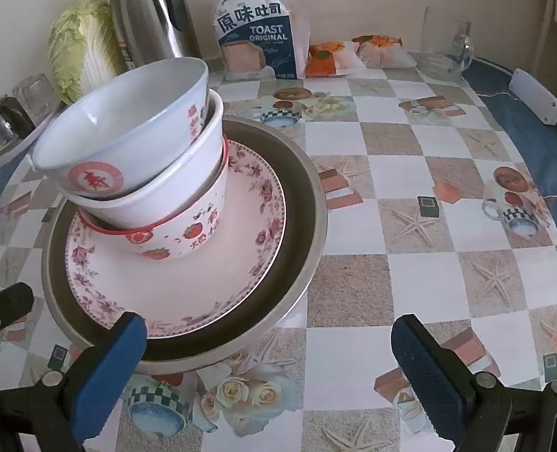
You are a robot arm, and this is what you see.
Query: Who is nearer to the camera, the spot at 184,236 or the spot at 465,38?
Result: The spot at 184,236, by the look of it.
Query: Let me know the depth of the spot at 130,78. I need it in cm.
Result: Around 18.0 cm.
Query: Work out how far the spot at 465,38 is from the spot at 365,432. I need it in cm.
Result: The distance is about 50.3 cm.
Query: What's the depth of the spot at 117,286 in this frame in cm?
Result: About 20.6 cm from the camera.
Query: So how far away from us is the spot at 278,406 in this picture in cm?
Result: 17.8 cm or so.
